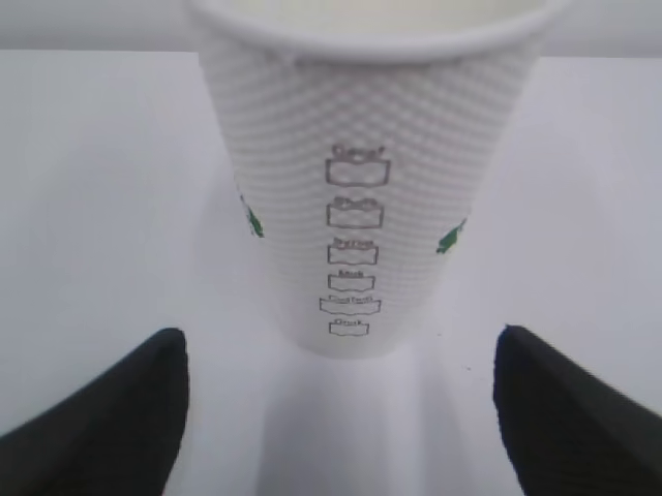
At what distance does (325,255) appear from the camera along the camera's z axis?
0.12 metres

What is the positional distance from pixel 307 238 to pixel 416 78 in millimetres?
51

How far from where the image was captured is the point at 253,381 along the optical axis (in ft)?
0.54

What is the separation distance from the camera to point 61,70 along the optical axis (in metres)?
0.31

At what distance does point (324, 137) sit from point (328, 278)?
5.0 cm

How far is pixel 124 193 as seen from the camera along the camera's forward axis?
228 millimetres

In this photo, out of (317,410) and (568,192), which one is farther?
(568,192)

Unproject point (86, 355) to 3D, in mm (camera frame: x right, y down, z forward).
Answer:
(-82, 42, 171)

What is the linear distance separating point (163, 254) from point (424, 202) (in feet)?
0.43

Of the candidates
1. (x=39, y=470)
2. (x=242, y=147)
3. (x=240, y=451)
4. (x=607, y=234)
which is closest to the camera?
(x=39, y=470)

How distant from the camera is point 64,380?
0.17m

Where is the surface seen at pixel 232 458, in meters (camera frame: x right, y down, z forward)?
(-0.029, 0.066, 0.149)

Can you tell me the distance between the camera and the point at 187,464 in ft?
0.48

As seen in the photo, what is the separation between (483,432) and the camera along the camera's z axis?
0.15 meters

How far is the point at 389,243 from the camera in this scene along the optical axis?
11.6cm

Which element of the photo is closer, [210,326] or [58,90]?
[210,326]

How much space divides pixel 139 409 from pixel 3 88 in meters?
0.28

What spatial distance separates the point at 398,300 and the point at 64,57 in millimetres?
283

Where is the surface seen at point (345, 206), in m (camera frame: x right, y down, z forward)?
(0.003, -0.005, 0.104)

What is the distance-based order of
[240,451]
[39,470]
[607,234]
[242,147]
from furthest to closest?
[607,234]
[240,451]
[242,147]
[39,470]

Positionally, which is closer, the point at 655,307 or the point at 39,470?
the point at 39,470

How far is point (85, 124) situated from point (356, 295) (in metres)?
0.20

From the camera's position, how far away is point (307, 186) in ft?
0.33
